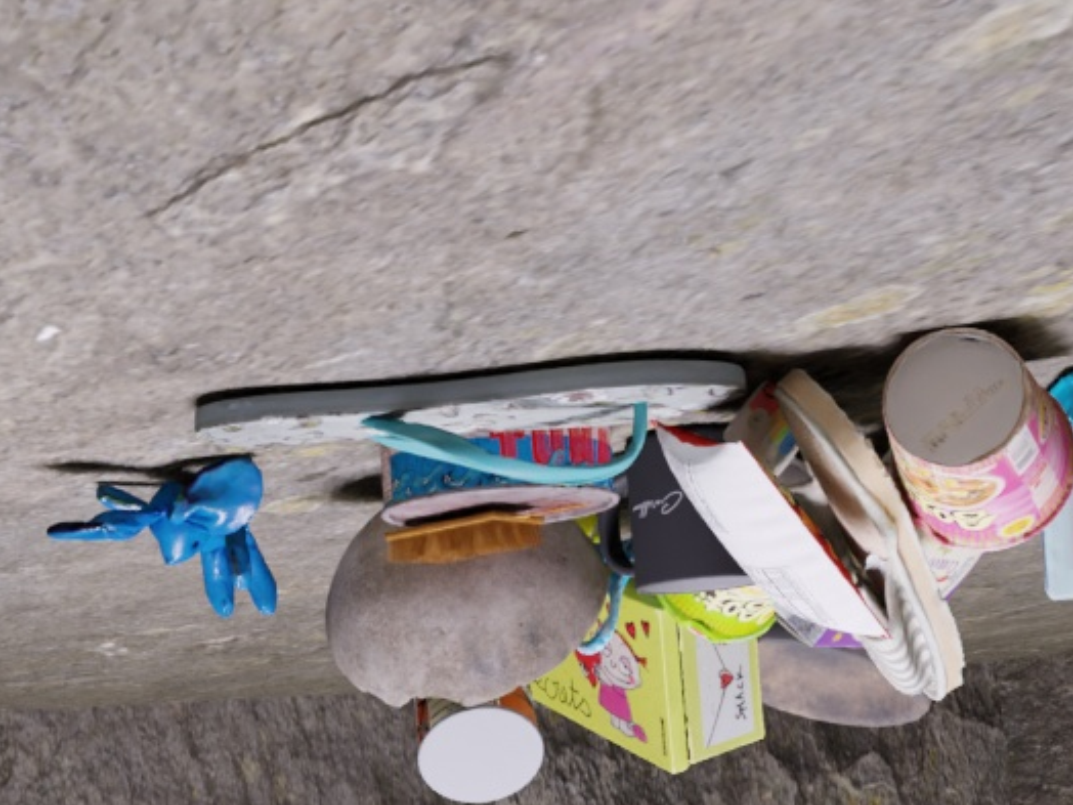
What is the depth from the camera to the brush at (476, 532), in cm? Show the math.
Edge pixels: (386, 548), (548, 517)
Actual size parallel to the image plane ≈ 9.1 cm
Size in the image = sqrt((548 - 386)^2 + (548 - 517)^2) = 165 px
Focal length ≈ 1880 px
Depth = focal length * actual size / size in the image = 1880 * 9.1 / 165 = 103.7 cm
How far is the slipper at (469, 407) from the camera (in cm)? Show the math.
Edge pixels: (205, 439), (748, 386)
Actual size parallel to the image plane ≈ 26.7 cm
Size in the image = sqrt((748 - 205)^2 + (439 - 386)^2) = 546 px
Depth = focal length * actual size / size in the image = 1880 * 26.7 / 546 = 91.9 cm
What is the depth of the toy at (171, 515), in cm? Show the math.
Edge pixels: (47, 536), (253, 536)
Actual size parallel to the image plane ≈ 11.9 cm
Size in the image = 253 - 47 = 206 px
Depth = focal length * actual size / size in the image = 1880 * 11.9 / 206 = 108.6 cm
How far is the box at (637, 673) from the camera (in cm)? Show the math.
Edge pixels: (576, 654), (754, 743)
Actual size parallel to the image plane ≈ 14.1 cm
Size in the image = sqrt((754 - 576)^2 + (743 - 654)^2) = 199 px
Depth = focal length * actual size / size in the image = 1880 * 14.1 / 199 = 133.2 cm
